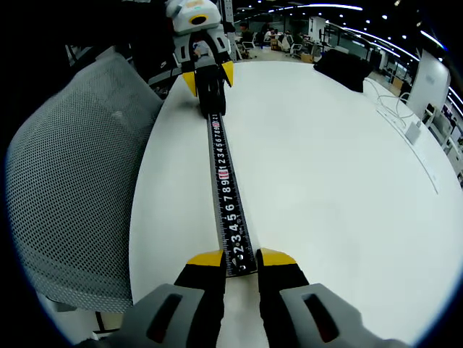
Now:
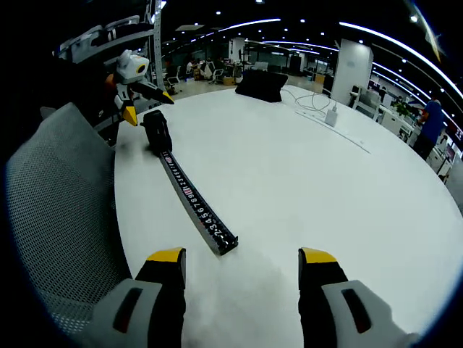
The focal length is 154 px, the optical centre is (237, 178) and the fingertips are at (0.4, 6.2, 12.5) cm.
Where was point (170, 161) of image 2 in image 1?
[217, 127]
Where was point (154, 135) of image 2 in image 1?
[205, 93]
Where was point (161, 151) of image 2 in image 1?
[210, 113]
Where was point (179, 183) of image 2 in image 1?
[216, 158]
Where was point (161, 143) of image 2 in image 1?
[212, 103]
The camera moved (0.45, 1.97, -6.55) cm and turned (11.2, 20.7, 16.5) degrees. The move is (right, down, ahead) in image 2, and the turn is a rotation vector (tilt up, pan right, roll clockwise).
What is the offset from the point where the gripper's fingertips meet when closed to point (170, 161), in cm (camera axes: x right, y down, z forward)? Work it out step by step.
Match in image 1: (217, 127)
Lens distortion: too large to triangulate
Depth ≈ 26.4 cm
Right of the camera ≈ -12.4 cm
Down from the camera ≈ -3.1 cm
From the fingertips = (right, down, depth) - fingertips = (-12.4, -3.1, 26.4) - (0.4, 6.2, 12.5) = (-12.8, -9.3, 13.9) cm
Would closing now pinch that exact spot? no
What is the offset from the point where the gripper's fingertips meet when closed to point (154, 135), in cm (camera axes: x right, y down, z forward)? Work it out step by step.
Match in image 1: (205, 93)
Lens distortion: too large to triangulate
Depth ≈ 27.0 cm
Right of the camera ≈ -16.7 cm
Down from the camera ≈ -8.5 cm
From the fingertips = (right, down, depth) - fingertips = (-16.7, -8.5, 27.0) - (0.4, 6.2, 12.5) = (-17.1, -14.7, 14.5) cm
Would closing now pinch that exact spot? no
